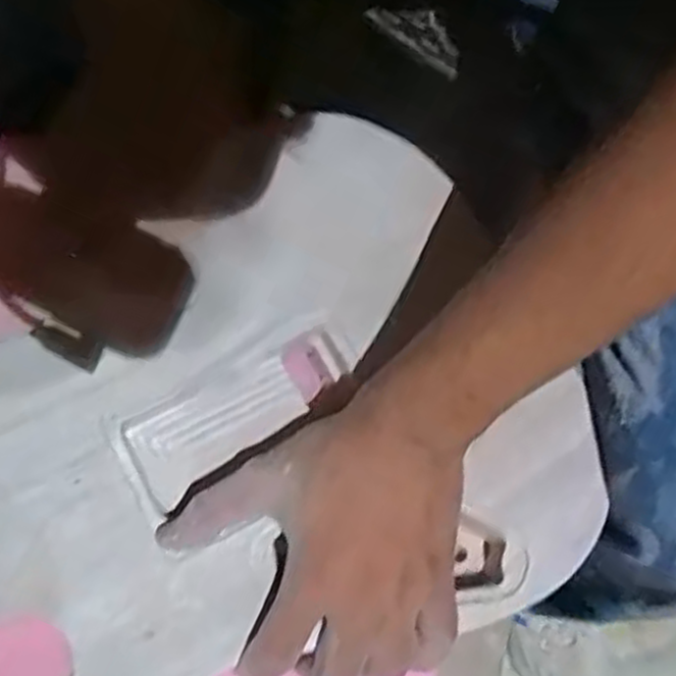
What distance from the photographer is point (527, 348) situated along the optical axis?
335 mm

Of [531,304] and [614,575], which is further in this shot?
[614,575]

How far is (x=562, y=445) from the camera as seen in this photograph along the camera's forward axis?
431 mm

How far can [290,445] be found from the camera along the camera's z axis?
15.20 inches

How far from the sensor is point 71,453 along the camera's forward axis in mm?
391

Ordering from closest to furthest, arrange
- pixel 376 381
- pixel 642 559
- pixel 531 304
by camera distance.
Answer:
pixel 531 304 < pixel 376 381 < pixel 642 559

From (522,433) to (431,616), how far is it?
4.30 inches

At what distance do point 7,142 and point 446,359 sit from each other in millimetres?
316

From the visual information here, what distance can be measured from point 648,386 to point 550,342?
0.097 metres

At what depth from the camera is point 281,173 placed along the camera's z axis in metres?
0.463

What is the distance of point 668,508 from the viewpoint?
393 millimetres

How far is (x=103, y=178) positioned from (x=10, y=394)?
0.533ft

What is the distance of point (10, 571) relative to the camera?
369 mm

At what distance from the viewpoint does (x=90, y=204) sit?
0.495m

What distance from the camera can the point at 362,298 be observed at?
449mm

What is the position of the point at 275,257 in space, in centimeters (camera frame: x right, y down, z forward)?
(-3.6, -4.4, 44.7)

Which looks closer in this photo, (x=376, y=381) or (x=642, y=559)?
(x=376, y=381)

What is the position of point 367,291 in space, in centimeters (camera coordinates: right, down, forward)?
(1.5, -2.5, 45.0)

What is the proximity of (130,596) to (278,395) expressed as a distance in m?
0.133

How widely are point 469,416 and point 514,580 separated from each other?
0.102 m

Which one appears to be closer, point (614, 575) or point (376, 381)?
point (376, 381)

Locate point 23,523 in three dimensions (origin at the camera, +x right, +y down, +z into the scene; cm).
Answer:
(-15.6, 9.2, 37.6)

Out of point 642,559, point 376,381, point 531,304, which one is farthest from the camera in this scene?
point 642,559
